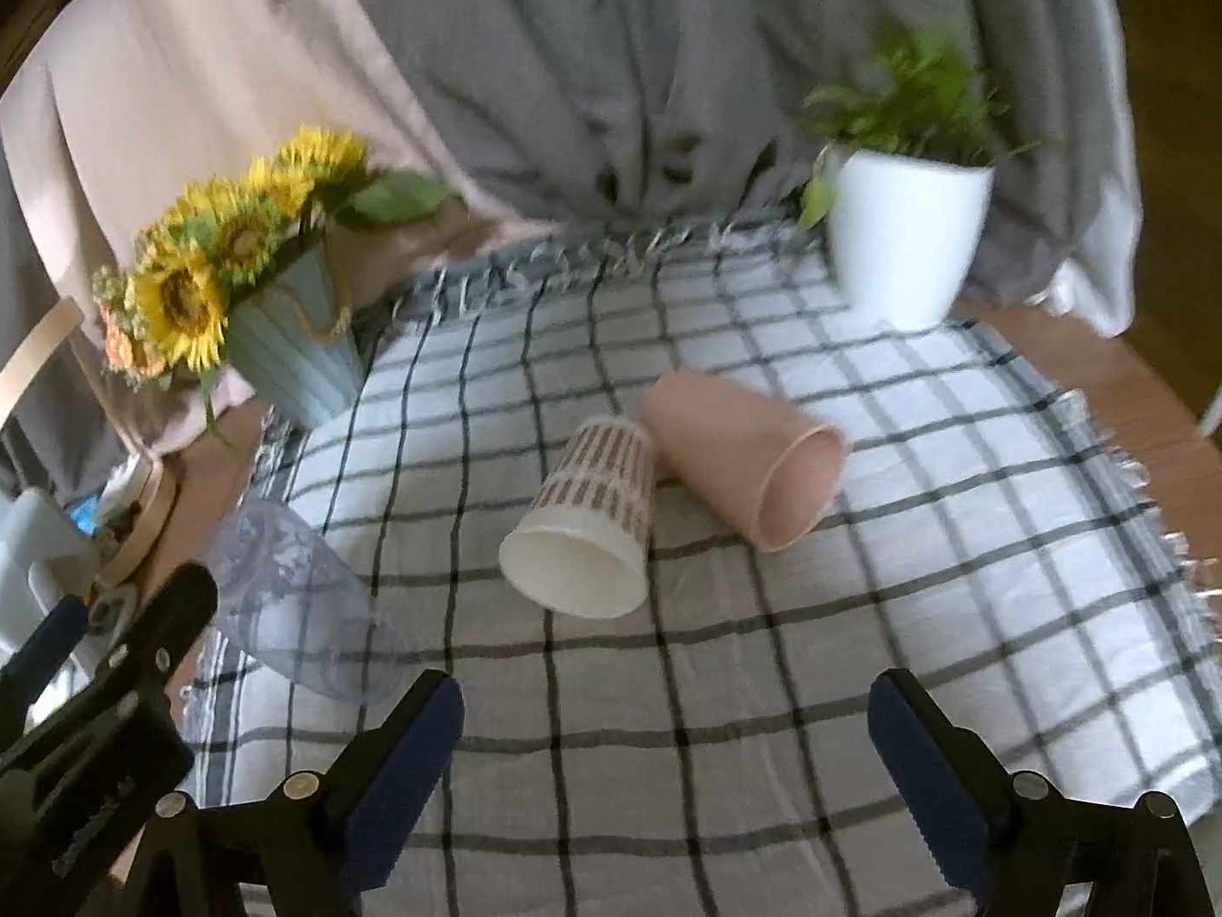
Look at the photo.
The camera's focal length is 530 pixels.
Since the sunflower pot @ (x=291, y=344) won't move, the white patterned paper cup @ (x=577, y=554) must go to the left in the image to meet it.
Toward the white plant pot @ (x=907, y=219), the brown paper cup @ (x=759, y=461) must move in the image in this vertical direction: up.
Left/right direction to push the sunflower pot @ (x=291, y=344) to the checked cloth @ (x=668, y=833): right.
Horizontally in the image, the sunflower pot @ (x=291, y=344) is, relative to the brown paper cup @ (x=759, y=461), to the left.
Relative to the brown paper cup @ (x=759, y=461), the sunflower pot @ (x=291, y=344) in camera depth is farther.
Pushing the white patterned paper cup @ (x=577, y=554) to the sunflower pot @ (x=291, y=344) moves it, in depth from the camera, farther
